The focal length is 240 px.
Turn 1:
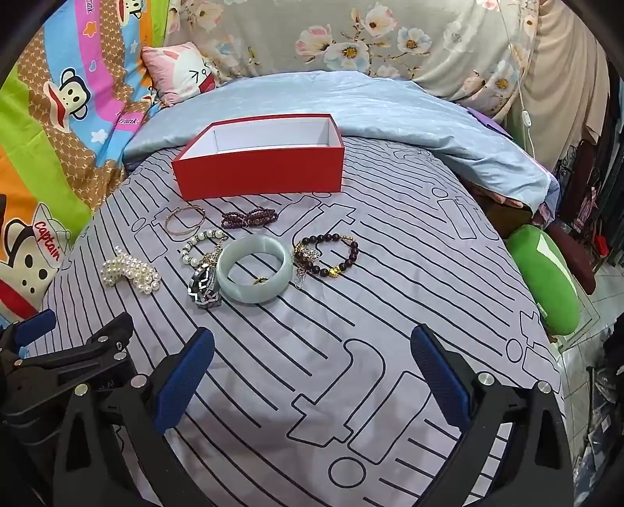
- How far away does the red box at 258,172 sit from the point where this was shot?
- 11.4 in
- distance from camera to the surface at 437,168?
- 15.1 in
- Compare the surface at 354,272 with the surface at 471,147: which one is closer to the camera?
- the surface at 354,272
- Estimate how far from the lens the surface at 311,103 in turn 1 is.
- 22.0 in
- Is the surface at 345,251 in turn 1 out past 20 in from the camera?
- nope
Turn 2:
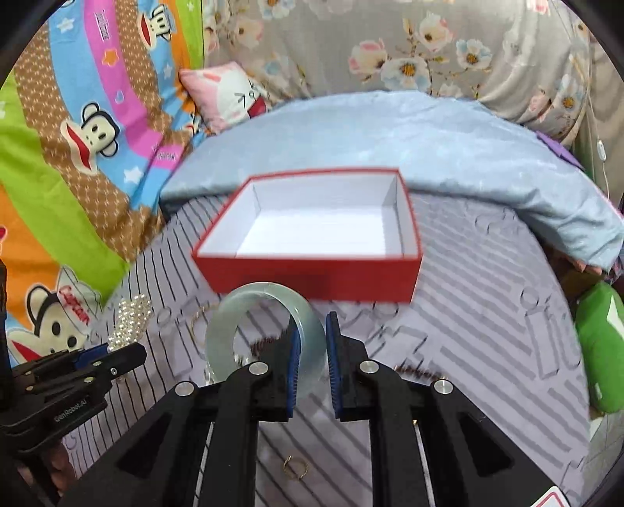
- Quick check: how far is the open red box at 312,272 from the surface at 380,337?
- 3.5 in
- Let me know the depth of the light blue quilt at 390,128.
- 21.9 in
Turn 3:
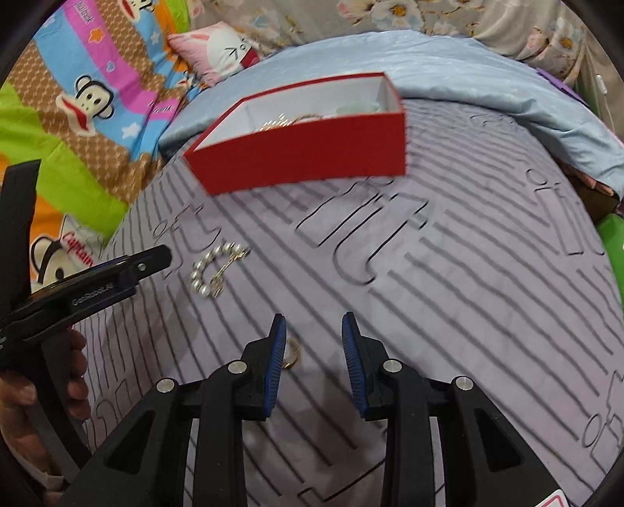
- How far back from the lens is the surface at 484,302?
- 5.0 in
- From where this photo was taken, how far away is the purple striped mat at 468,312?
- 5.1 in
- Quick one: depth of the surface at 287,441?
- 4.5 in
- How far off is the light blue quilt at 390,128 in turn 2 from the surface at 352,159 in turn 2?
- 10.2 in
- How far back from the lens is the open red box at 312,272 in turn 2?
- 8.7 in
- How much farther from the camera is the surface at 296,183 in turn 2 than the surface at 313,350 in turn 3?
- 8.3 in
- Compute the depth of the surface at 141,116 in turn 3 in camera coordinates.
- 18.5 in
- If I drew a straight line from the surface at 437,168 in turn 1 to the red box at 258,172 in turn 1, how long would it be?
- 12.7 in
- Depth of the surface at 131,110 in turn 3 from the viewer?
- 17.7 in
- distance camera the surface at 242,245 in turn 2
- 13.5 in
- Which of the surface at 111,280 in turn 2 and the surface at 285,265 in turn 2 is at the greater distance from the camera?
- the surface at 111,280 in turn 2
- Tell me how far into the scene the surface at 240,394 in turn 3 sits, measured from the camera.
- 2.6 in
